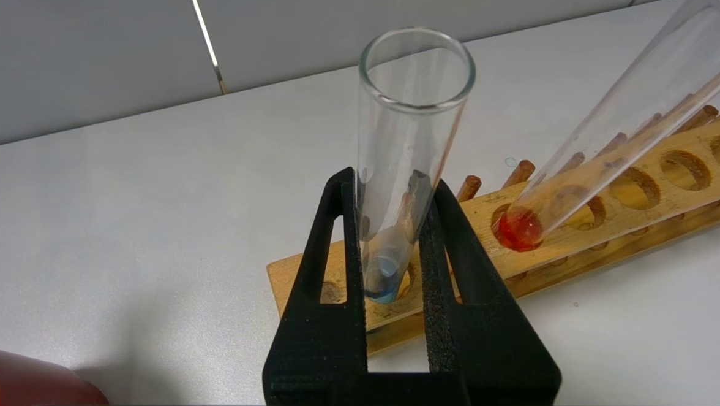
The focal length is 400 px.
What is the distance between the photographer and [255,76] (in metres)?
0.314

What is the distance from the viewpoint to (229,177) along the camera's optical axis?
277mm

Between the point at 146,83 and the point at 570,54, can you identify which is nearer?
the point at 146,83

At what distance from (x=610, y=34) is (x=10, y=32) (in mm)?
469

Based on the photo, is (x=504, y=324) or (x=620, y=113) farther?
(x=620, y=113)

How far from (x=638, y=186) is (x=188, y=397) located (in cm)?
24.8

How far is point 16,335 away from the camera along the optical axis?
0.218m

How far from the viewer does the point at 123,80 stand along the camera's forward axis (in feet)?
0.905

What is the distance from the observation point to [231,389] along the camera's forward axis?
0.210m

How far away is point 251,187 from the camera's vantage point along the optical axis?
27.3 centimetres

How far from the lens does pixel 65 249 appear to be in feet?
0.802

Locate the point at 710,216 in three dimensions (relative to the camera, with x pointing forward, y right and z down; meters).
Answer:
(0.259, 0.227, 0.009)

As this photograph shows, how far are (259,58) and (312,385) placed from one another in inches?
11.11

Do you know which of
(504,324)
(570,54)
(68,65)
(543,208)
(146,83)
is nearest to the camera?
(504,324)

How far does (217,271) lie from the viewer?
24.2 cm

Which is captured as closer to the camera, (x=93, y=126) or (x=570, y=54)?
(x=93, y=126)

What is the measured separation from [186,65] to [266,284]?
17.1 cm

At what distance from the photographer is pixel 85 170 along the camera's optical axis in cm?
27.4

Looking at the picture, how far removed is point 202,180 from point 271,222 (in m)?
0.061

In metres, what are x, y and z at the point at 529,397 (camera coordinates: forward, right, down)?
(0.067, 0.028, 0.032)

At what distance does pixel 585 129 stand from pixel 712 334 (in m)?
0.210

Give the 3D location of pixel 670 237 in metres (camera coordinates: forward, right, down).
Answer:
(0.253, 0.196, 0.022)

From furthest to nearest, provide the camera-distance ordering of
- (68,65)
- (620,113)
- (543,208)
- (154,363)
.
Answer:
1. (68,65)
2. (154,363)
3. (543,208)
4. (620,113)
